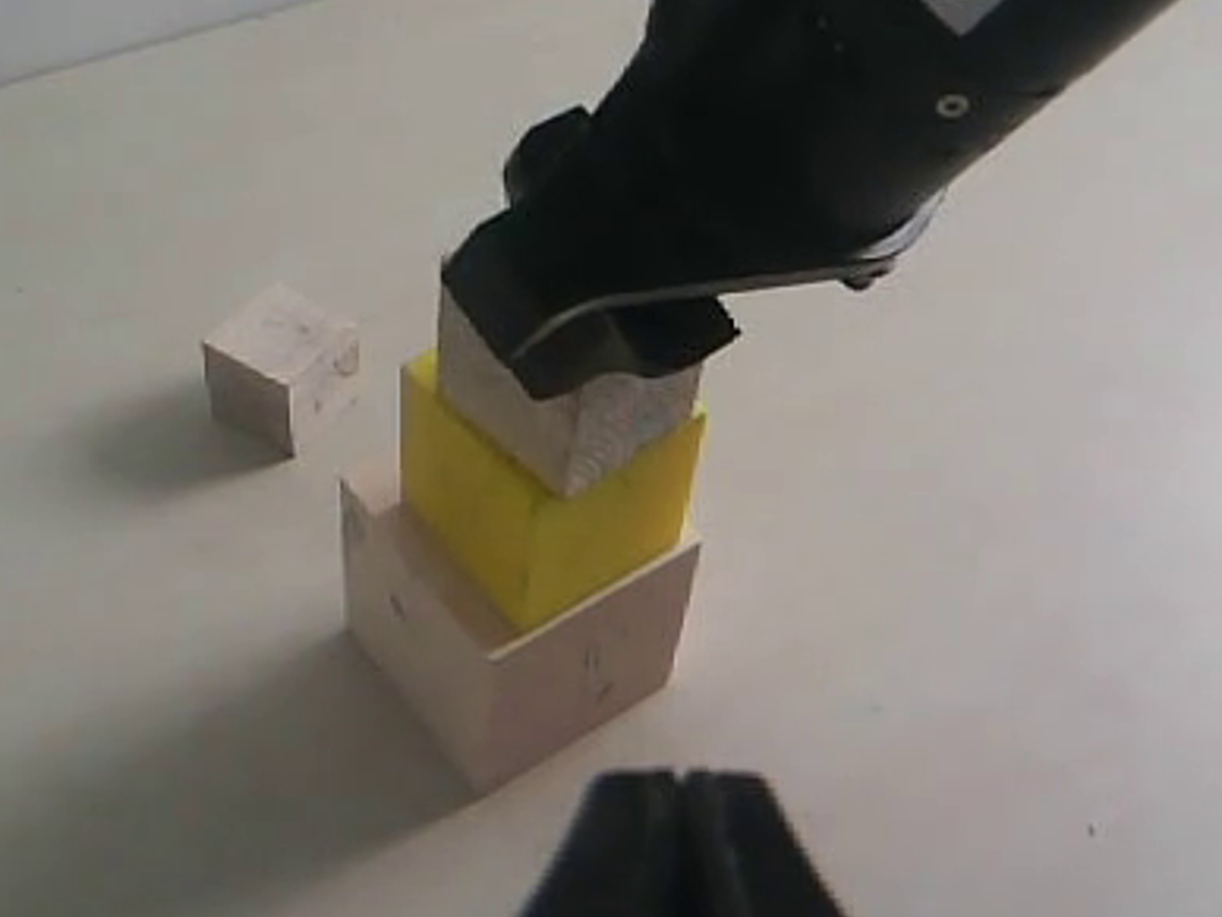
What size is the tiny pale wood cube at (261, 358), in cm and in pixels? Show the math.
True size: about 5.3 cm
Opposite edges: (215, 332), (344, 405)
Size in pixels = sqrt((344 - 215)^2 + (405 - 332)^2) = 148 px
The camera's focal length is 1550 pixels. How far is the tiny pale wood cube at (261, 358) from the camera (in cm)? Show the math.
Distance = focal length * true size / size in pixels = 1550 * 5.3 / 148 = 55.5 cm
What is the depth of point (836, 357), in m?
0.642
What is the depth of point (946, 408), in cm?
62.9
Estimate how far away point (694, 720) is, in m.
0.517
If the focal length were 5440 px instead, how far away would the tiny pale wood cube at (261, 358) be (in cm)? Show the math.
Distance = focal length * true size / size in pixels = 5440 * 5.3 / 148 = 194.8 cm
